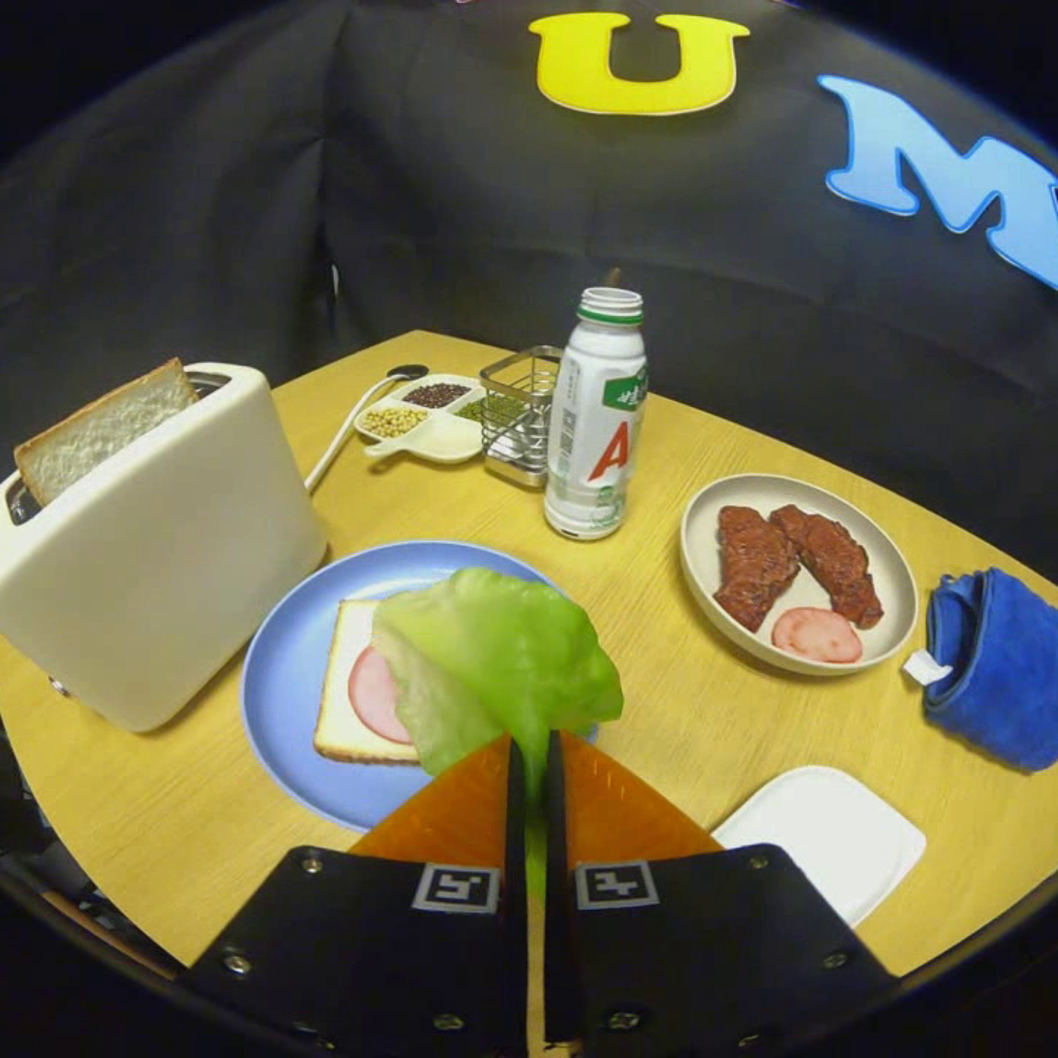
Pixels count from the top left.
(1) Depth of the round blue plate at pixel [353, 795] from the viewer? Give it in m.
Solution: The depth is 0.216 m.
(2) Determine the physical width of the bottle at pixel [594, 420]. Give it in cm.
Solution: I'd say 6.4 cm.
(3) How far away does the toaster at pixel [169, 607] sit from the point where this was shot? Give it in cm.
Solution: 22.3 cm or so.
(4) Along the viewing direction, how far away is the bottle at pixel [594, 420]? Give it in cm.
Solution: Around 31.7 cm.
